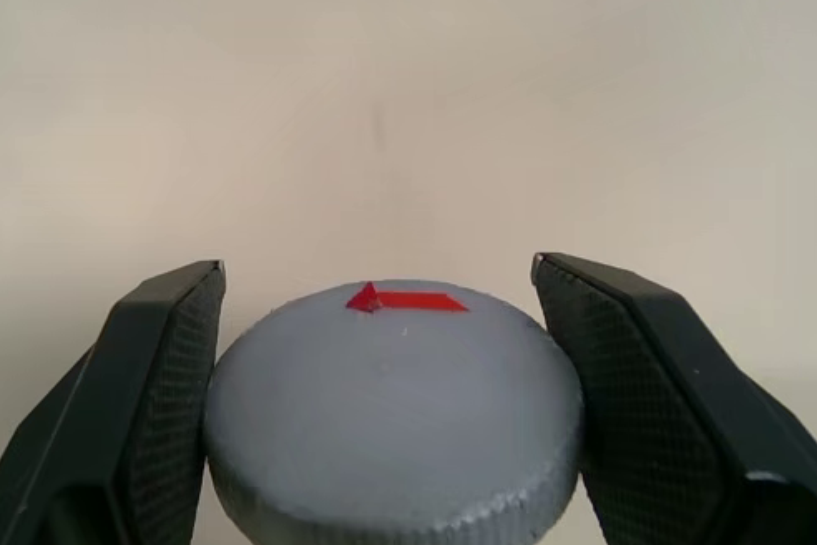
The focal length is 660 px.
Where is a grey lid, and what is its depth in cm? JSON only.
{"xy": [394, 447], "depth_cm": 6.9}
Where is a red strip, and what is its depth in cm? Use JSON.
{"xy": [367, 298], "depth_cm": 9.1}
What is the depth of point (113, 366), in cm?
6.6
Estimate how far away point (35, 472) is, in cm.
5.9
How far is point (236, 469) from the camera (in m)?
0.072
